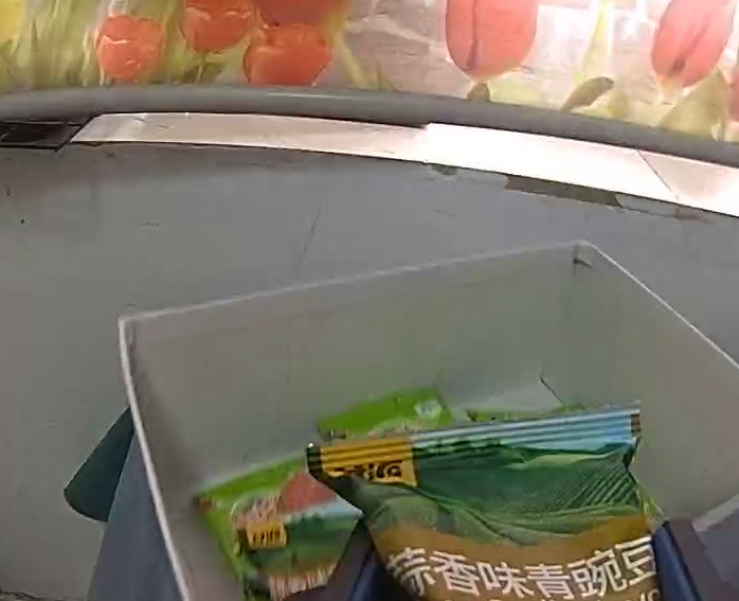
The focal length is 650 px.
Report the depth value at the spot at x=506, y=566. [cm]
9.9 cm
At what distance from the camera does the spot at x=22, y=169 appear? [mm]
465 mm
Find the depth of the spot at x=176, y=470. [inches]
13.8 in
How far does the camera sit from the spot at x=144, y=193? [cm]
47.7 cm
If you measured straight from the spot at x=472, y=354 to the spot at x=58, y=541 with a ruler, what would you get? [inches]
24.2 in
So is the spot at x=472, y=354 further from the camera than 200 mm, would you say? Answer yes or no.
yes
